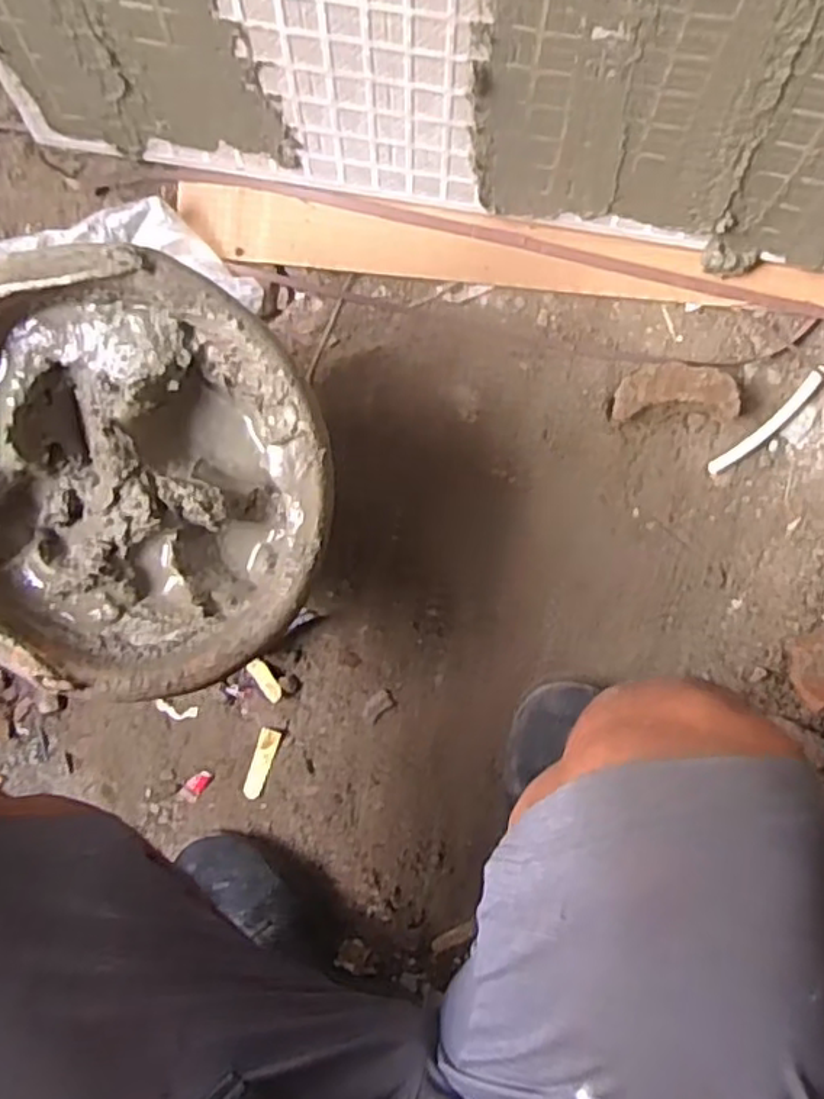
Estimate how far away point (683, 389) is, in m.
0.585
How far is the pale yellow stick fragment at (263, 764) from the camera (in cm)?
65.3
